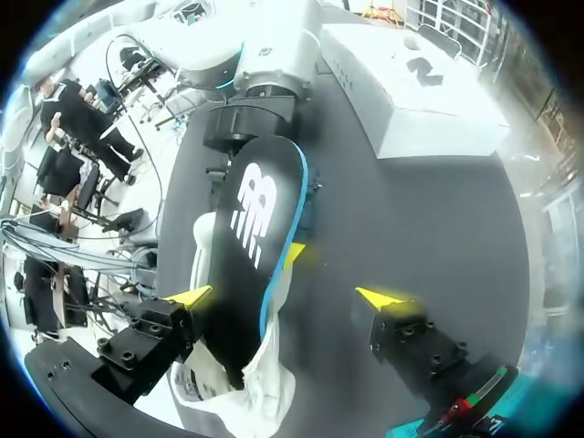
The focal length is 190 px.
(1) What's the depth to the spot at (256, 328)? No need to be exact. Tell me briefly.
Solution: 115 millimetres or so.
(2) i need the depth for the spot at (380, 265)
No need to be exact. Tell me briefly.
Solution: 207 millimetres.
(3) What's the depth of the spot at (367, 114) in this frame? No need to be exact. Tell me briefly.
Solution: Depth: 235 millimetres.
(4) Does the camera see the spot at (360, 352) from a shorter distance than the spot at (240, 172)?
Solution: Nope.
